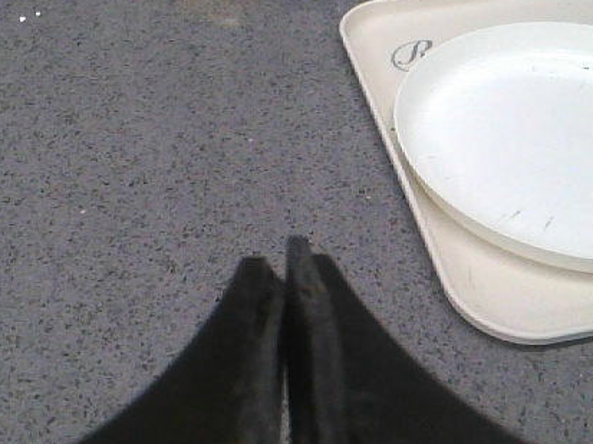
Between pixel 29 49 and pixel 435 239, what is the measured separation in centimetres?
30.5

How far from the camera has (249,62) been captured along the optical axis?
44.6 centimetres

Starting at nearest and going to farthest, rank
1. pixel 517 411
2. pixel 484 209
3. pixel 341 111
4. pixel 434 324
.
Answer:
1. pixel 517 411
2. pixel 434 324
3. pixel 484 209
4. pixel 341 111

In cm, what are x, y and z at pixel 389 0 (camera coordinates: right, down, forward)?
(6.3, -14.9, 46.5)

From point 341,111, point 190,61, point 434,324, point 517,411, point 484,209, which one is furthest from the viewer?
point 190,61

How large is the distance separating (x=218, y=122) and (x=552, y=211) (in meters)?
0.19

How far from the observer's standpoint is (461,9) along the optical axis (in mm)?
474

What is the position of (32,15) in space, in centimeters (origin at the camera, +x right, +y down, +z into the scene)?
(-19.2, -15.0, 49.7)

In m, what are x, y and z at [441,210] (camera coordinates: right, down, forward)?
(0.072, -0.006, 0.353)

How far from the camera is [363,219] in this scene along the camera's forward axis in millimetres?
354

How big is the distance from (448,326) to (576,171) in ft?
0.39

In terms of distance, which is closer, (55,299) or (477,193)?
(55,299)

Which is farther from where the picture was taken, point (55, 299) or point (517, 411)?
point (55, 299)

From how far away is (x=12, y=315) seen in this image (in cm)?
32.5

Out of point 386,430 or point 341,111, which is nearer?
point 386,430

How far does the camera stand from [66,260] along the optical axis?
344 mm

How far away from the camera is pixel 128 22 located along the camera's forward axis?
0.48 meters

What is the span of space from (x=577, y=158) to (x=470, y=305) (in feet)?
0.37

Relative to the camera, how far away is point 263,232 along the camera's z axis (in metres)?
0.35

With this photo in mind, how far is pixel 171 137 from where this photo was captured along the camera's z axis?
1.313 ft

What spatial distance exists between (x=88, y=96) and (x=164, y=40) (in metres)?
0.07

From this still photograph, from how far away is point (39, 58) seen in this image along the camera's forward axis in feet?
1.51

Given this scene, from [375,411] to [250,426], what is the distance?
13mm
